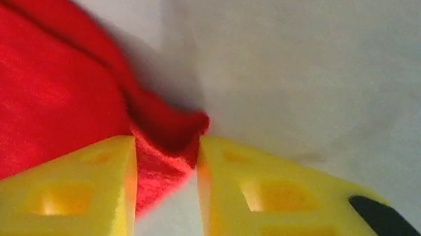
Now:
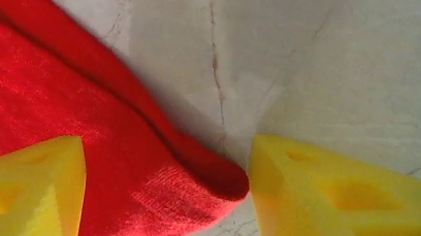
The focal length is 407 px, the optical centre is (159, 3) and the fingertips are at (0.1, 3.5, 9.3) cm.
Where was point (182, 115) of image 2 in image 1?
[144, 65]
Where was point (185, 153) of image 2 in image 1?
[150, 112]
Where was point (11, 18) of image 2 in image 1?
out of view
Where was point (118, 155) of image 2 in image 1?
[93, 116]
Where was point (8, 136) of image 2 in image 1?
out of view
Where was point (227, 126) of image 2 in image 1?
[191, 73]
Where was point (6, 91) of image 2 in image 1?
out of view
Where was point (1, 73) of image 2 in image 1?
out of view
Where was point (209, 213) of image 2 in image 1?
[181, 170]
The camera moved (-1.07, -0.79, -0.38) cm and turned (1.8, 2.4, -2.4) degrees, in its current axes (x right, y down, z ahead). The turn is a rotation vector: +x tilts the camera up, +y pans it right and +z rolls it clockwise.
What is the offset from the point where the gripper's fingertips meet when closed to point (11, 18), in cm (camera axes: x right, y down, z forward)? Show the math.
In image 1: out of view, so can't triangulate
Depth: about 10.1 cm
Right of the camera = (x - centre x) * depth / focal length = (11 - 159) * 10.1 / 407 = -3.7 cm
Down from the camera = (y - centre y) * depth / focal length = (18 - 3) * 10.1 / 407 = 0.4 cm
Offset = (right, down, depth) - fingertips = (-3.7, 0.4, 10.1) - (0.1, 3.5, 9.3) = (-3.8, -3.1, 0.8) cm
Between the fingers? no
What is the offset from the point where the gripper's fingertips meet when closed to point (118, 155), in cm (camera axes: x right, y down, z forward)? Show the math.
In image 1: (93, 116)
Lens distortion: small
Corrected for the turn = (93, 116) rotated by (-1.8, -2.4, 2.4) degrees = (70, 128)
Shift in x = 70 - 118 = -48 px
Pixels from centre = 70 - 159 = -89 px
Depth = (focal length * move right - pixels from centre * move ahead) / shift = (407 * (-1.07) - (-89) * (-0.38)) / (-48) = (-435.49 - 33.82) / (-48) = -469.31 / (-48) = 9.8 cm
Right of the camera = (x - centre x) * depth / focal length = (118 - 159) * 9.8 / 407 = -1.0 cm
Down from the camera = (y - centre y) * depth / focal length = (155 - 3) * 9.8 / 407 = 3.7 cm
Offset = (right, down, depth) - fingertips = (-1.0, 3.7, 9.8) - (0.1, 3.5, 9.3) = (-1.1, 0.2, 0.5) cm
Between the fingers? yes
